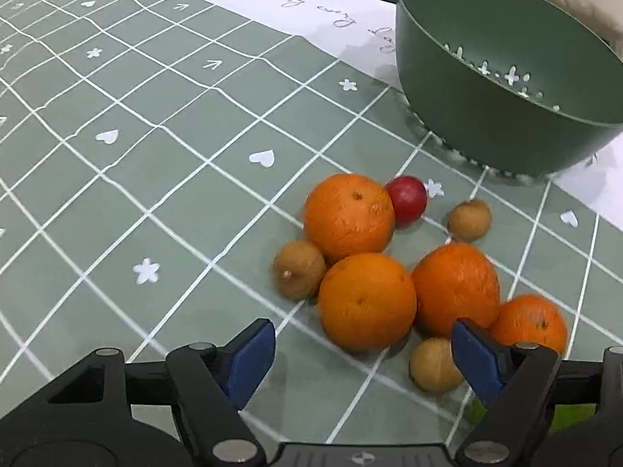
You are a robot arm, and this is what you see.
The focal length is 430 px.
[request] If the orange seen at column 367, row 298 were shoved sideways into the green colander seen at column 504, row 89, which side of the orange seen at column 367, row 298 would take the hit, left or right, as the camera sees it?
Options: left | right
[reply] right
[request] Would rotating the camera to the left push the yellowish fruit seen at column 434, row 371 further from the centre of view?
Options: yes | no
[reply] yes
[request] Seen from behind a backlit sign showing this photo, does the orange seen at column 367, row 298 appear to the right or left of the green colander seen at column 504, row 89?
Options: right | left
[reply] right
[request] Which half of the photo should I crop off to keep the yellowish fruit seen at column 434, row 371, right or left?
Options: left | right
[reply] left
